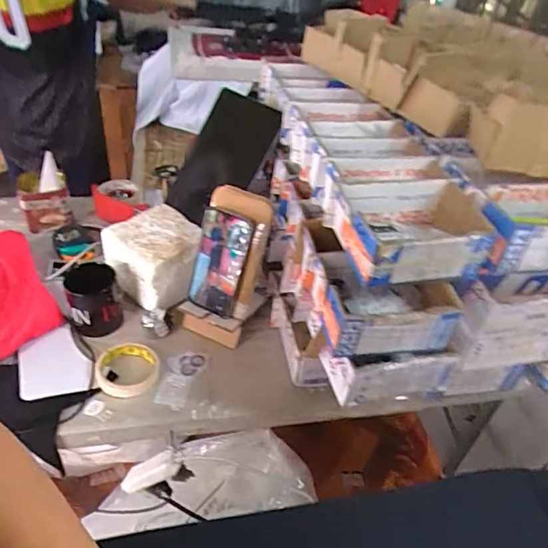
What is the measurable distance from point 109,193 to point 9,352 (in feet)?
1.420

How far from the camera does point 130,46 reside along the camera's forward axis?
7.500 feet

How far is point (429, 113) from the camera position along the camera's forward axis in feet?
2.705

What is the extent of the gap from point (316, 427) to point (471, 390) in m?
0.934

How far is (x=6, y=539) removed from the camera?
0.306m

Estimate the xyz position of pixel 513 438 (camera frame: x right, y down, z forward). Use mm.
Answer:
(534, 367, 1078)

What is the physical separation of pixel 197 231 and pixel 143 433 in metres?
0.341

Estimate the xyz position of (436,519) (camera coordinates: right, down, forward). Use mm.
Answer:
(153, 231, 455)

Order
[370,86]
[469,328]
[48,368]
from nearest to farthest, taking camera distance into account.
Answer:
[469,328]
[48,368]
[370,86]

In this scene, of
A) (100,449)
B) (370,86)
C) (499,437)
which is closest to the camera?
(370,86)

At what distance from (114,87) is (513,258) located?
213.8 centimetres

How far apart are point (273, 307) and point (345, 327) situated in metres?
0.286

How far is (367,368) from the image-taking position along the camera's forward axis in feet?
1.949

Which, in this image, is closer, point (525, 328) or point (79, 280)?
point (525, 328)

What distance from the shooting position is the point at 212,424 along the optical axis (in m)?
0.719

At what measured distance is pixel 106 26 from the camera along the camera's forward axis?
2.217m

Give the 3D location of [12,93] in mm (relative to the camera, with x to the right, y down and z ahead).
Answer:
(-621, -429, 1151)

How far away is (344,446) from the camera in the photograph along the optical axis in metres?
1.600

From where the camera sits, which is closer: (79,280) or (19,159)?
(79,280)

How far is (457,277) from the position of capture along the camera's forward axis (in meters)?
0.594

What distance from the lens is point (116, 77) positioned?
2.226 meters

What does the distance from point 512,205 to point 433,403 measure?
1.093 feet

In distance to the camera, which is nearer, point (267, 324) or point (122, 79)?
point (267, 324)
